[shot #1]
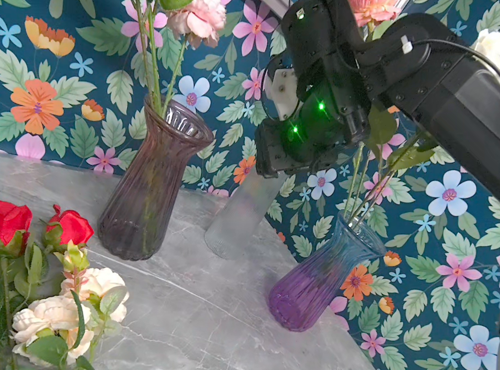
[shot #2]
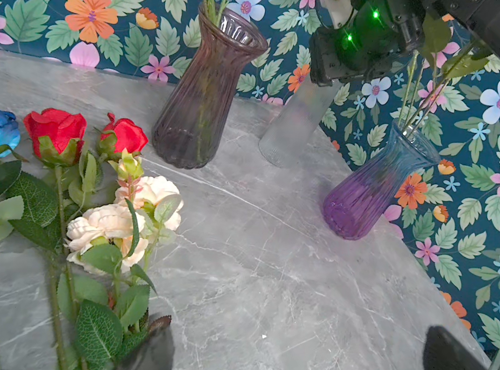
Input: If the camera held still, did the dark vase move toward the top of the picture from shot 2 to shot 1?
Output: no
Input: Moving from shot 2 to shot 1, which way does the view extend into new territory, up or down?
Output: up
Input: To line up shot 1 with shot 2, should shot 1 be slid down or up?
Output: up
